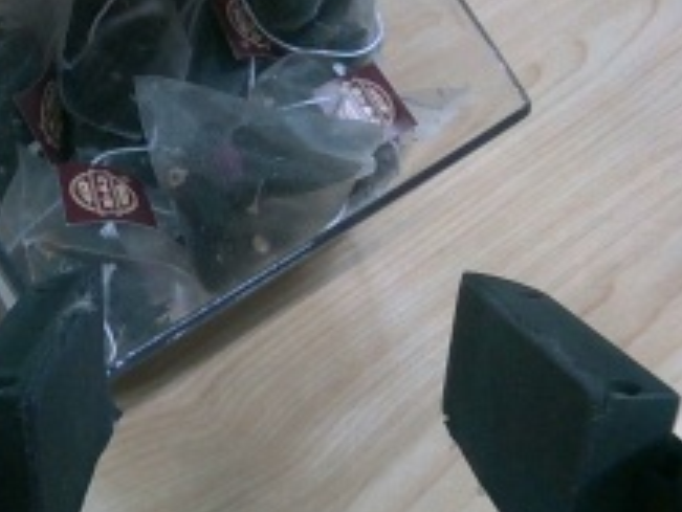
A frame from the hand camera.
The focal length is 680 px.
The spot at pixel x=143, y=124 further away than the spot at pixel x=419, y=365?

no

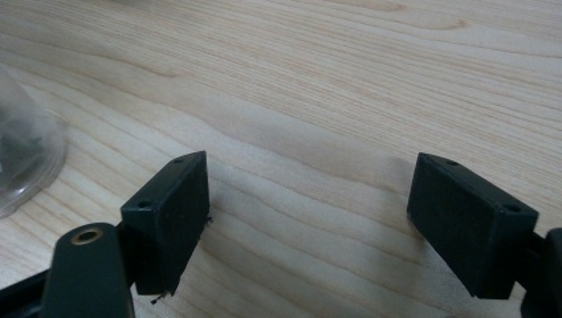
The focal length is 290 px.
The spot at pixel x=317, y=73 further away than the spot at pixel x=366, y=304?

yes

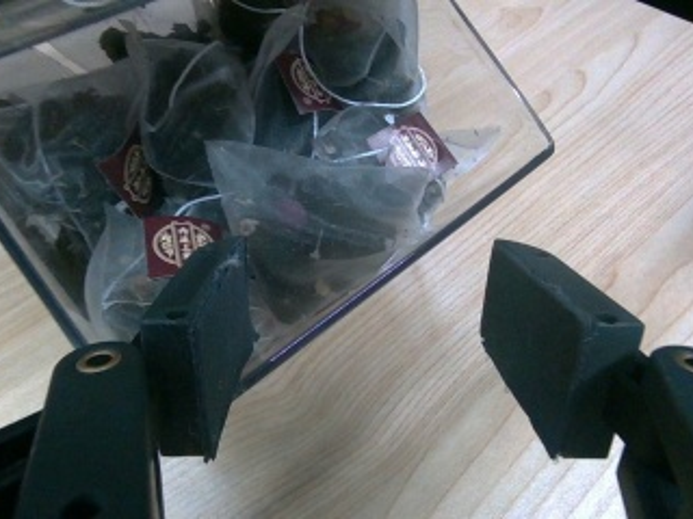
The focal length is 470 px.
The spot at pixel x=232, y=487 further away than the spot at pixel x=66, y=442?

yes

